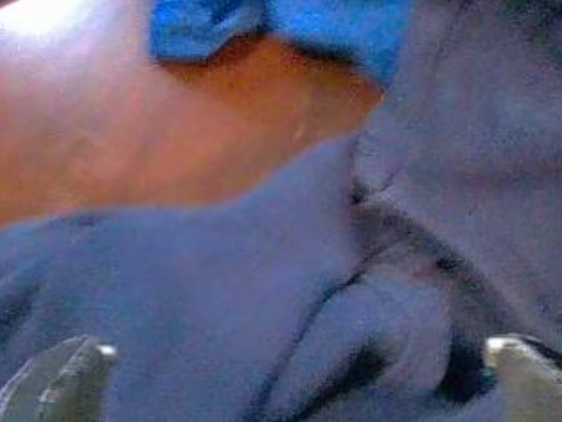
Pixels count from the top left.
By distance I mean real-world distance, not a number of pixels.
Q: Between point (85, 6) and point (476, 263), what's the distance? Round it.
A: Approx. 25 cm.
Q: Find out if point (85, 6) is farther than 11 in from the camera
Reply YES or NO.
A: YES.
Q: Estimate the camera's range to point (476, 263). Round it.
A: Approx. 23 cm.
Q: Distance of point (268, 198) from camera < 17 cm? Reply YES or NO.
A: NO.
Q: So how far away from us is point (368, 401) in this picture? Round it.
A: Approx. 18 cm.
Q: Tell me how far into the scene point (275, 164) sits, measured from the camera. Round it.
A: Approx. 31 cm.
